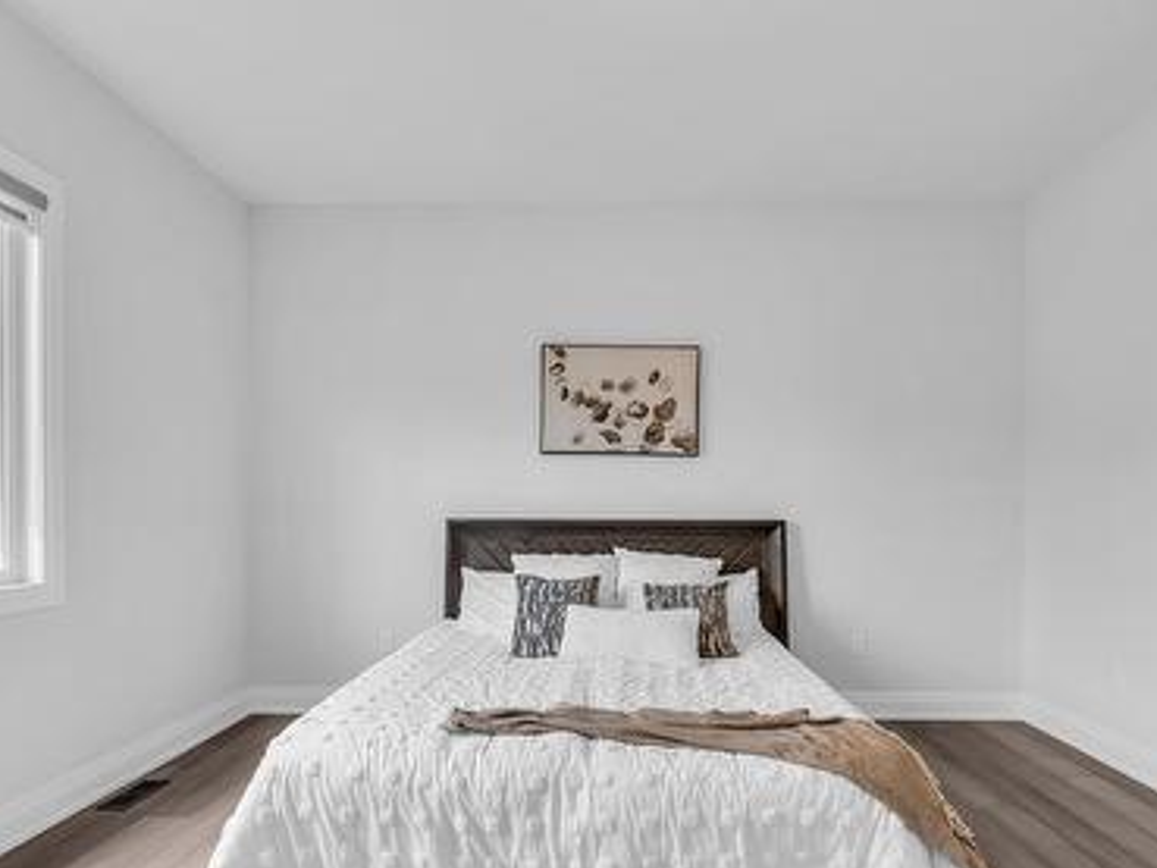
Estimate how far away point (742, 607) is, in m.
3.979
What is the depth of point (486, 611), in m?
4.012
